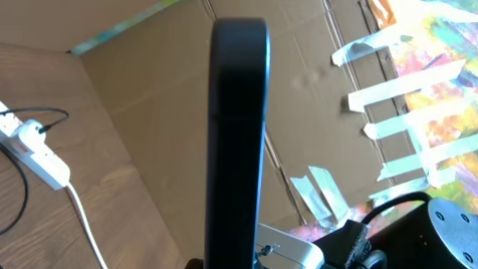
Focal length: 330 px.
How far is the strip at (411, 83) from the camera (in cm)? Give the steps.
Actual size ≈ 33.7 cm
Edges: (348, 105), (462, 67)
Size in pixels = √((462 − 348)² + (105 − 67)²) = 120 px
Depth = focal length × actual size ÷ size in pixels = 330 × 33.7 ÷ 120 = 92.7 cm
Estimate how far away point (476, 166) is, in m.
1.000
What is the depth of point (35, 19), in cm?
69.6
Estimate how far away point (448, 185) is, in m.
1.020
